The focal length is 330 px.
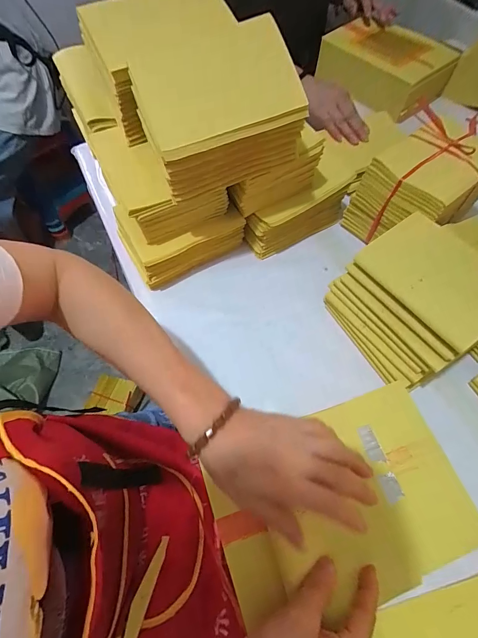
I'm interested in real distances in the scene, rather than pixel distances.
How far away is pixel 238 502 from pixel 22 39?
1.43 metres

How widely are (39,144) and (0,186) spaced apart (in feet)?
0.88

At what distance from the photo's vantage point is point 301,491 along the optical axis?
0.24 meters

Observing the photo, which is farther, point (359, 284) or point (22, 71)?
point (22, 71)

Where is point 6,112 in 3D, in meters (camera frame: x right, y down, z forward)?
(-0.779, -0.693, 1.092)

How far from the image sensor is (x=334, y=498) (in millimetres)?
247

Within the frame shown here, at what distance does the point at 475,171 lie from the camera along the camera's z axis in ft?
1.40

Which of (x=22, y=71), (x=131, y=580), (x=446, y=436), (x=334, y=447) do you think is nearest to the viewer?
(x=334, y=447)

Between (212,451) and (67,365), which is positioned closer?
(212,451)

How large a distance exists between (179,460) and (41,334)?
3.959ft

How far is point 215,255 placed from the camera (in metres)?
0.50

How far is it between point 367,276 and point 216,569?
0.41 meters

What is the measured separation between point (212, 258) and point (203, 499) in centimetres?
35.3

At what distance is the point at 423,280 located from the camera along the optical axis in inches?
14.61

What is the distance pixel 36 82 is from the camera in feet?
3.52

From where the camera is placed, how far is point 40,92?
1107 mm

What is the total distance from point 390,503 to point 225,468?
17.2 centimetres

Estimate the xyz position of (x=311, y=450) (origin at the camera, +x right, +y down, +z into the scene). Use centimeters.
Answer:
(5.8, 10.4, 25.9)

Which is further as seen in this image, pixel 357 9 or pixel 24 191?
pixel 24 191

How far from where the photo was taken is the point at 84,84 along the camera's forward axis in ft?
1.69

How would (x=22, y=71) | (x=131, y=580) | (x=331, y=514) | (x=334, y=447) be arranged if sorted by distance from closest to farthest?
(x=331, y=514) → (x=334, y=447) → (x=131, y=580) → (x=22, y=71)

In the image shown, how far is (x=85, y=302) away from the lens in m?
0.29

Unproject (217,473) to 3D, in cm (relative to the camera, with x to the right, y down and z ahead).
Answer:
(-1.7, 11.8, 24.8)
